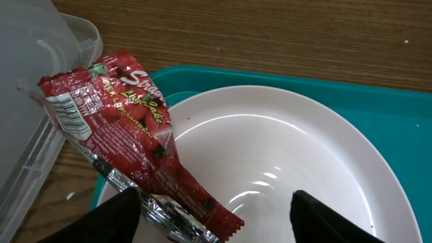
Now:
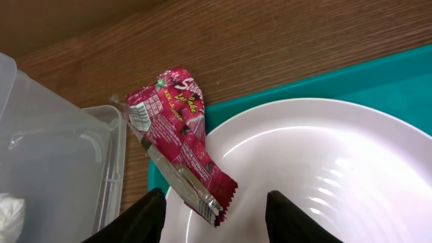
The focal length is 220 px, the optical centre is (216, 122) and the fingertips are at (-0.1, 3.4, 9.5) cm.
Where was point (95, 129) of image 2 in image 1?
[61, 41]
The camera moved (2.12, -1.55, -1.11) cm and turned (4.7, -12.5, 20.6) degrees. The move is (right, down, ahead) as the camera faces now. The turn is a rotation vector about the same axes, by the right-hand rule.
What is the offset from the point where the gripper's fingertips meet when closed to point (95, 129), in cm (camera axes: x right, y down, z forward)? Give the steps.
In image 1: (61, 41)
Lens distortion: small
Without the rotation = (61, 41) rotated by (-4.7, 12.5, -20.6) degrees = (113, 112)
Parallax in x = 113 - 95 = 18 px
Pixels from centre = 113 - 216 = -103 px
Depth = (focal length * move right - pixels from centre * move ahead) / parallax = (220 * 2.12 - (-103) * (-1.11)) / 18 = (466.4 - 114.33) / 18 = 352.07 / 18 = 19.6 cm
Right of the camera = (x - centre x) * depth / focal length = (95 - 216) * 19.6 / 220 = -10.8 cm
Down from the camera = (y - centre y) * depth / focal length = (129 - 122) * 19.6 / 220 = 0.6 cm
Offset = (right, down, depth) - fingertips = (-10.8, 0.6, 19.6) - (-0.1, 3.4, 9.5) = (-10.7, -2.8, 10.1) cm
Between the fingers? no
